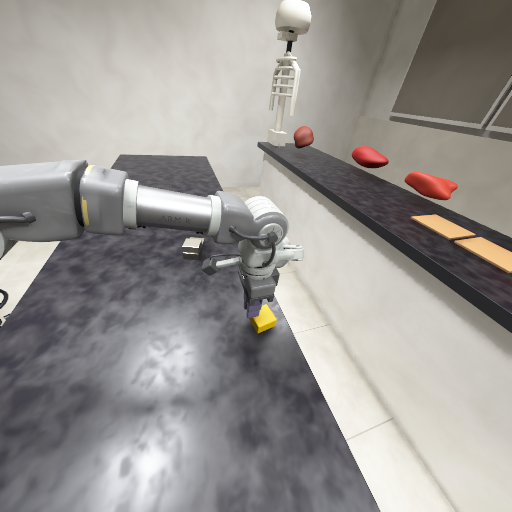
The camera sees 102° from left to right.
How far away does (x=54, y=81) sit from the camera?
2.23 metres

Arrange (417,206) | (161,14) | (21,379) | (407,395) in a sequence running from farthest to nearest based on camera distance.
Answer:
(161,14) → (417,206) → (407,395) → (21,379)

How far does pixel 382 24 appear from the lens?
280.4 cm

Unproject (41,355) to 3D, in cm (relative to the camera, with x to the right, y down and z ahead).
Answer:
(-41.1, 19.1, 39.5)

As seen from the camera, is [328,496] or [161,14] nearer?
[328,496]

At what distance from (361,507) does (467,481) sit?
103.9 cm

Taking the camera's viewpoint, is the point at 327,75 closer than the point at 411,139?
No

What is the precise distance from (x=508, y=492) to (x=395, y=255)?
885 mm

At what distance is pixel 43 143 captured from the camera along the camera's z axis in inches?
98.69

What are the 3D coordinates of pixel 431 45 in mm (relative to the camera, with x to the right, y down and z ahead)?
(2028, -2433, 2387)

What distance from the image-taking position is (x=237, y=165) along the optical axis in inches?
132.51

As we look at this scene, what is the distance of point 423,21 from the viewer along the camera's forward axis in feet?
8.17

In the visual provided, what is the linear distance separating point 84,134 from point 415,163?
4.22m

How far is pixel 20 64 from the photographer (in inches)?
82.58

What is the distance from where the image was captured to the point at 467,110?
2161 mm

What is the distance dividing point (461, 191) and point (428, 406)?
2.44 meters

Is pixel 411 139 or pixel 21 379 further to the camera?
pixel 411 139

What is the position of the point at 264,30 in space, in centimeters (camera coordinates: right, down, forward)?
(10.2, -271.7, 248.8)

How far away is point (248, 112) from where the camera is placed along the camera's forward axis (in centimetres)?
295.8

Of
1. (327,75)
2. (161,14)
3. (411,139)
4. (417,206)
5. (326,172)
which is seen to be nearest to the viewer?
(417,206)

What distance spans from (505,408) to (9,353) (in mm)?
1376

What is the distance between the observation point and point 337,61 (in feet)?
9.54

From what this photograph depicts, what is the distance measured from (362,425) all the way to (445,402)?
0.42 metres
